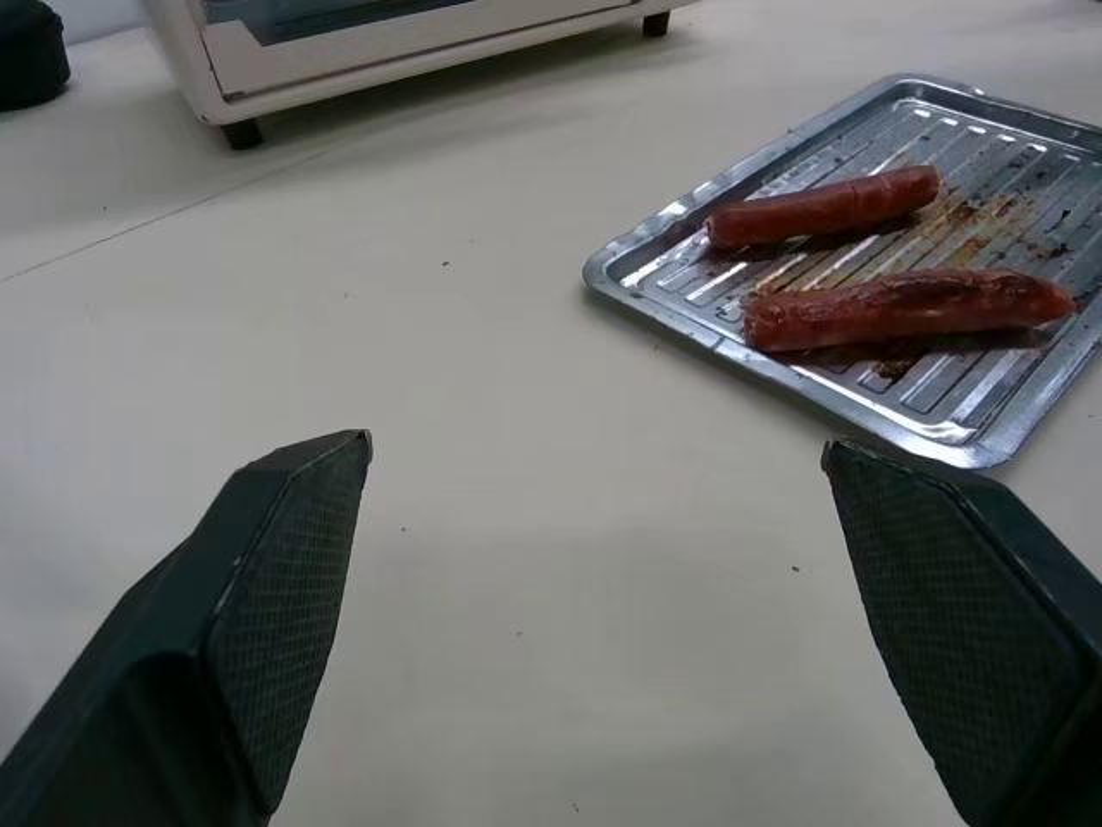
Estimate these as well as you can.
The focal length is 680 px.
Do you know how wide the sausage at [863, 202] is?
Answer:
0.016 m.
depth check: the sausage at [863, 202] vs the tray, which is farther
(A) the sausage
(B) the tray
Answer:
(A) the sausage
